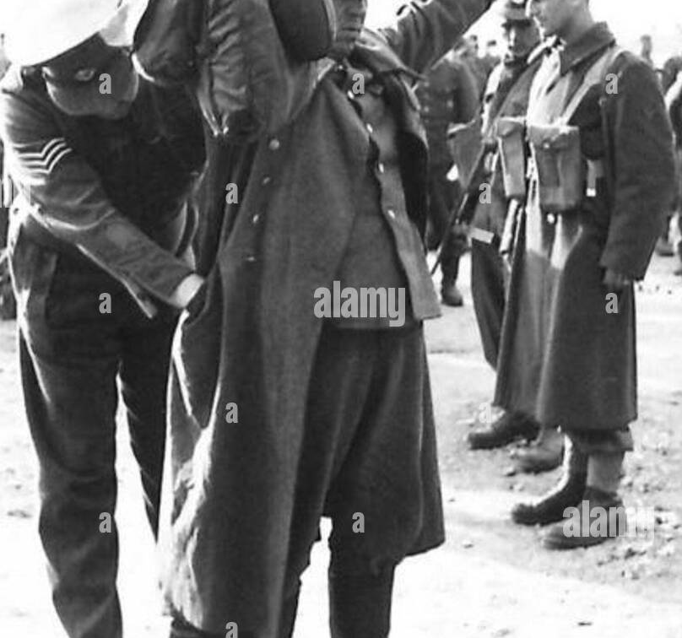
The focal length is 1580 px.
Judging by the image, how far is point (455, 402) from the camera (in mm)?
7824

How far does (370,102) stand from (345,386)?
0.68 m

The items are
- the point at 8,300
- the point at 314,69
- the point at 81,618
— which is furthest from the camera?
the point at 8,300

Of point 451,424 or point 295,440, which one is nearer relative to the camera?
point 295,440

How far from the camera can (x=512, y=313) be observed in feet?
19.5

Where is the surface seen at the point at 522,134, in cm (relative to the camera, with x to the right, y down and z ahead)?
(69, -70, 598)

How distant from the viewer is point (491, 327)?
7336mm

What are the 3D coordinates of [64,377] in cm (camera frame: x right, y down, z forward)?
(-72, 15, 416)

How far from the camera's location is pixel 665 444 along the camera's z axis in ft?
22.8

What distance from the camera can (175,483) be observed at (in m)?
3.81

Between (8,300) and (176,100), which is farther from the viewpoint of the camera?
(8,300)

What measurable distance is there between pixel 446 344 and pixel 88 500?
5155mm

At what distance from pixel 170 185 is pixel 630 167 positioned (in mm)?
1925

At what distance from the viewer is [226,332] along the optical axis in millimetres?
3618

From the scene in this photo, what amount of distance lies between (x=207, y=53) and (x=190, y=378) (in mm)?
758

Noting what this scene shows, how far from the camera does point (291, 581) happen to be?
12.4 ft

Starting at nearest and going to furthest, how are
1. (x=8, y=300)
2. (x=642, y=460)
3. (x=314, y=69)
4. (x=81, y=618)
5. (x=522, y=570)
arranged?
(x=314, y=69) → (x=81, y=618) → (x=522, y=570) → (x=642, y=460) → (x=8, y=300)

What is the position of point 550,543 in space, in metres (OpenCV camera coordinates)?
(0.74, 0.80, 5.60)

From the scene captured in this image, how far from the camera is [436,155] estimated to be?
10972mm

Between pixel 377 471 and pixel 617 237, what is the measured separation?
2.01 metres

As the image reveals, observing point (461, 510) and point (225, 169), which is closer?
point (225, 169)

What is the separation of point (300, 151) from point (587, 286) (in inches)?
86.4

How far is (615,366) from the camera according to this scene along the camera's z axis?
18.4 feet
